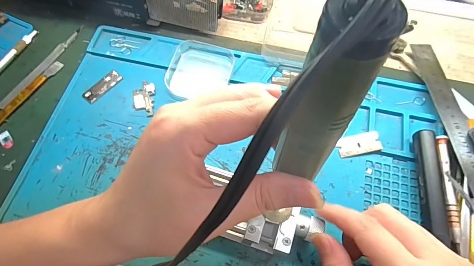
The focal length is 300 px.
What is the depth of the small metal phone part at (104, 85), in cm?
31.6
